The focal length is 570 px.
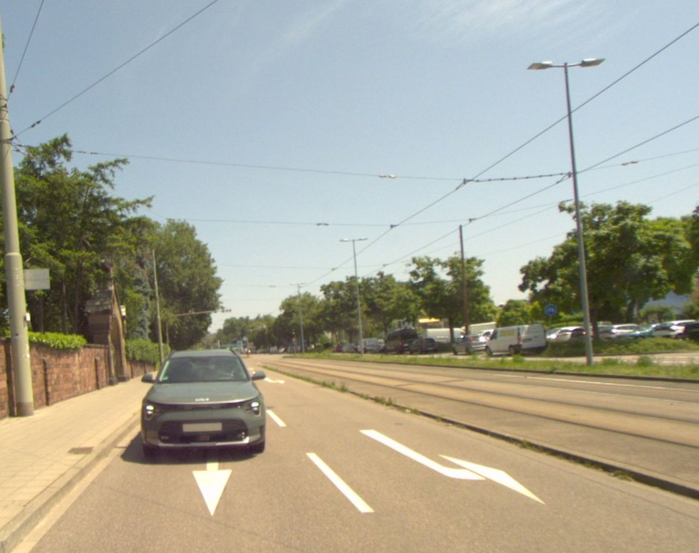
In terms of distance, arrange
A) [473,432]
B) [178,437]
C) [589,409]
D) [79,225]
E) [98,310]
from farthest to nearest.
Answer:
[79,225] → [98,310] → [589,409] → [473,432] → [178,437]

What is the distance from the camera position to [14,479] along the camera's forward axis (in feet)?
20.5

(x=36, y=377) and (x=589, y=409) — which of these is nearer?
(x=589, y=409)

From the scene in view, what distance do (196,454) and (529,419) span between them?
713cm

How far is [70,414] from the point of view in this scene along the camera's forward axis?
1351 cm

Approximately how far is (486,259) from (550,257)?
17.3 meters

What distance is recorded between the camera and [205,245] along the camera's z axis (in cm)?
6570

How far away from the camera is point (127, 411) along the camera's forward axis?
1388 cm

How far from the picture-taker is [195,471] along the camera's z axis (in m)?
7.29

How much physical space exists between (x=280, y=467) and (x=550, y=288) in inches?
1414

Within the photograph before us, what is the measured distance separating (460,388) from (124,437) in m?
11.7

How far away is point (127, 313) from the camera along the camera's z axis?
29728mm

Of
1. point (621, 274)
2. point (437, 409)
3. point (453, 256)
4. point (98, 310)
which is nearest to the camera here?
point (437, 409)

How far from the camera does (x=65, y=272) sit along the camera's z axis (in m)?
24.2

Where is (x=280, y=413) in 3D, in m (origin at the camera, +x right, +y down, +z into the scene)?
(-1.82, 3.44, 14.19)

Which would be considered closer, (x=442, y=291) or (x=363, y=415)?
(x=363, y=415)

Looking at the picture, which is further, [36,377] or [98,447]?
[36,377]

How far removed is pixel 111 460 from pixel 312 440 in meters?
3.60

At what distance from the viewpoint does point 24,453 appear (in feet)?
26.2

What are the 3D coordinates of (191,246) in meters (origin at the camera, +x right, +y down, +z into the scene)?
(-19.23, -3.80, 66.57)

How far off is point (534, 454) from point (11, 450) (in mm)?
7998

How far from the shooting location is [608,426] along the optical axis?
1052 cm

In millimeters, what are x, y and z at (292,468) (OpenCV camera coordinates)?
(-821, 2624, 7662)
